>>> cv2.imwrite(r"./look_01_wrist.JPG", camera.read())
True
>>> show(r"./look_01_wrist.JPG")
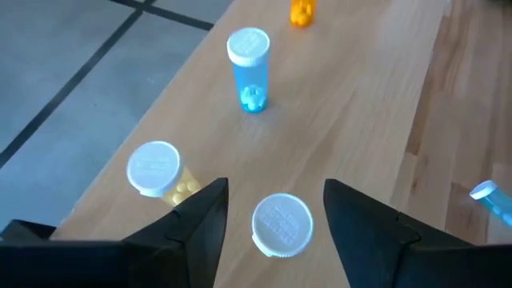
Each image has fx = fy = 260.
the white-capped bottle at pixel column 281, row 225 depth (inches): 4.4
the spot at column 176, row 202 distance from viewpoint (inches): 6.6
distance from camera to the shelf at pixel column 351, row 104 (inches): 8.2
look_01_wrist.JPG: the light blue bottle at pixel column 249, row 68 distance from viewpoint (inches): 6.5
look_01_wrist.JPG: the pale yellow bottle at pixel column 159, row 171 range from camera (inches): 5.0
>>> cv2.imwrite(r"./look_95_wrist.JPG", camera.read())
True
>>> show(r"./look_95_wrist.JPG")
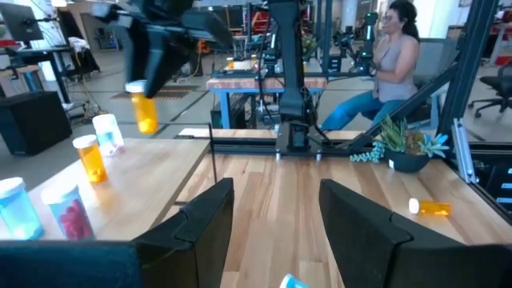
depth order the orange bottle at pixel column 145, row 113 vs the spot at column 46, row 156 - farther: spot at column 46, row 156
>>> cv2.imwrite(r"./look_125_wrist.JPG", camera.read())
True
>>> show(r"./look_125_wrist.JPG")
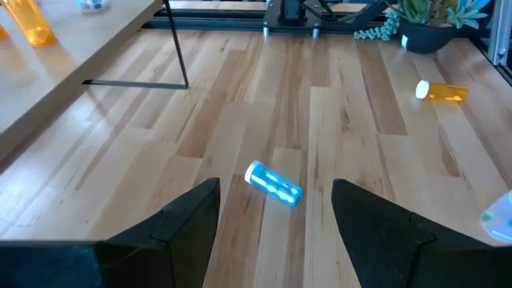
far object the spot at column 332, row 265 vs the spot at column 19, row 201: spot at column 19, row 201
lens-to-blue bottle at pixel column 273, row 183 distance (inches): 11.2
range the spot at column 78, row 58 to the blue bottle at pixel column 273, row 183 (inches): 8.6
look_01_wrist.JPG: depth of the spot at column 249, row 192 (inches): 7.2
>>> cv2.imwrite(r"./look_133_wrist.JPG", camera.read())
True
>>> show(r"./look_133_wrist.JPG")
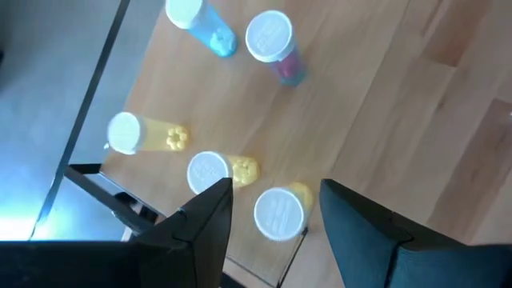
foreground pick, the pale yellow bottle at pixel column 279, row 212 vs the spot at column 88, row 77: pale yellow bottle at pixel column 279, row 212
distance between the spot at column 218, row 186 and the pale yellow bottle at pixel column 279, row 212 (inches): 4.5
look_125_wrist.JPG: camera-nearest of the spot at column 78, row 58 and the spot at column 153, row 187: spot at column 78, row 58
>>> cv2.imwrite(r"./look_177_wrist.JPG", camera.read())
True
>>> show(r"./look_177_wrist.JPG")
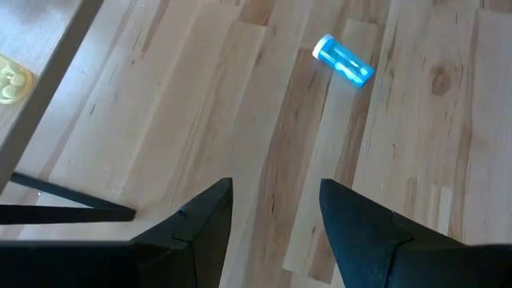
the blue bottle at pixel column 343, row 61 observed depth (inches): 10.6
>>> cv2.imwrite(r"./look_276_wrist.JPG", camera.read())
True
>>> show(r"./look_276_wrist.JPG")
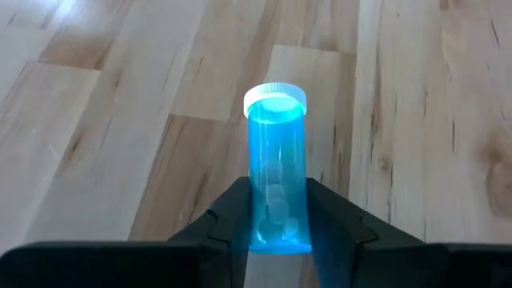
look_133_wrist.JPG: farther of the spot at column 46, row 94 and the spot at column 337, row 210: spot at column 46, row 94
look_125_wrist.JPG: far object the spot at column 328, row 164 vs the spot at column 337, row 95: spot at column 337, row 95
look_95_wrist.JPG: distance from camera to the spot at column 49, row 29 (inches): 146.3
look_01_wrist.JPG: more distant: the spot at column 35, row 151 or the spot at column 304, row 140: spot at column 35, row 151
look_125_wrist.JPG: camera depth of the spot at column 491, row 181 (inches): 11.5
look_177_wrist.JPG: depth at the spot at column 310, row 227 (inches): 9.6
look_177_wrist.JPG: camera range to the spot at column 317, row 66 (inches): 11.3
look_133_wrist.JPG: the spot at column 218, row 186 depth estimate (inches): 3.7
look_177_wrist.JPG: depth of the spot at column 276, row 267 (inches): 9.3
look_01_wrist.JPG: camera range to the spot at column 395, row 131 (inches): 7.7
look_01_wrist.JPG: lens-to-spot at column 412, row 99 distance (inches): 8.1
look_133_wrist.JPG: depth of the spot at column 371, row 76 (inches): 12.4
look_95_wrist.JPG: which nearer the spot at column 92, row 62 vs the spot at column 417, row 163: spot at column 417, row 163
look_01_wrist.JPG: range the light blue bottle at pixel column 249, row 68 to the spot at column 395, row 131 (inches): 4.7
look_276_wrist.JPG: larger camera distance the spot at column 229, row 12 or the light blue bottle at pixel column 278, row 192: spot at column 229, row 12
